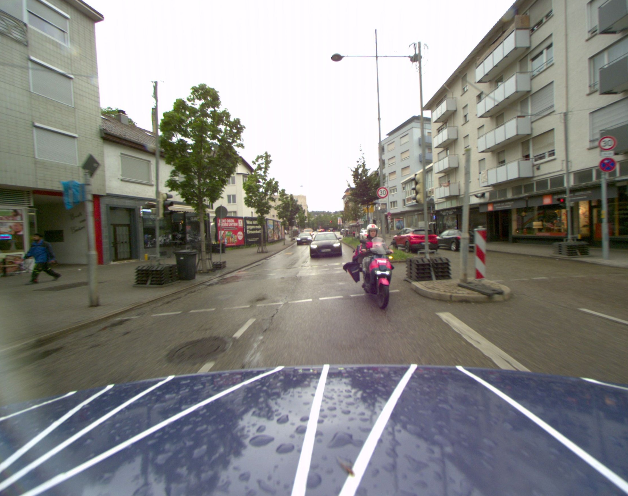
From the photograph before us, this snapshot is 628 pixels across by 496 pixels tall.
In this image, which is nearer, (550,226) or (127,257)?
(127,257)

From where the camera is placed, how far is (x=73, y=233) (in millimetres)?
14599

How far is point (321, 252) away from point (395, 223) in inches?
1463

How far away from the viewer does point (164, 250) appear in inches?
691

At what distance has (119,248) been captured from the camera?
15.2 m

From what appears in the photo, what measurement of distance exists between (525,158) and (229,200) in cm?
5341

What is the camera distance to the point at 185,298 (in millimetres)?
7600

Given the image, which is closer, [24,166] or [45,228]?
[24,166]

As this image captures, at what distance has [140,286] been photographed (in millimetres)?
8413

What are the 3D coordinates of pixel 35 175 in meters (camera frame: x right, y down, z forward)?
(-11.69, -3.09, 11.42)

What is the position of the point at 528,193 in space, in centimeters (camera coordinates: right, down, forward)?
(1453, -371, 1654)

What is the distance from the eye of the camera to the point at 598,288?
6192 millimetres

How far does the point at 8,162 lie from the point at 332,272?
1342cm

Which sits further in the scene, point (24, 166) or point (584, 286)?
point (24, 166)

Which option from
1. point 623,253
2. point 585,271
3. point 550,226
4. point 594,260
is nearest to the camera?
point 585,271

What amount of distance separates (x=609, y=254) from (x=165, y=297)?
18.5 metres

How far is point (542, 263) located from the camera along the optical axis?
10.8 meters

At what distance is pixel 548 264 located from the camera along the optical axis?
10416 millimetres

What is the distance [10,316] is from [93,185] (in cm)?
963

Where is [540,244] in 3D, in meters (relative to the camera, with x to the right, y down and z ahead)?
(15.09, -0.25, 16.41)

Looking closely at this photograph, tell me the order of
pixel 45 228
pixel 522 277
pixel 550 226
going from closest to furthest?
pixel 522 277 → pixel 45 228 → pixel 550 226

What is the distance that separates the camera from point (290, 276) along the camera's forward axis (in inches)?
397

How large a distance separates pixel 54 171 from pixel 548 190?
26.4 metres
